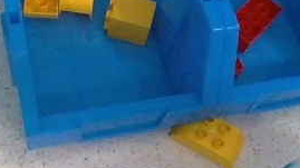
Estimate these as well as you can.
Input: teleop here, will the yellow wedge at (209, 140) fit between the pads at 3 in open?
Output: yep
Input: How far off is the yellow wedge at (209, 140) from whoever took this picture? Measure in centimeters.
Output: 37.5 cm
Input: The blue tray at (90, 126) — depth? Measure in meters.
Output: 0.333 m
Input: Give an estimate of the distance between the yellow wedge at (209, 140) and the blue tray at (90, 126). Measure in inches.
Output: 4.3 in
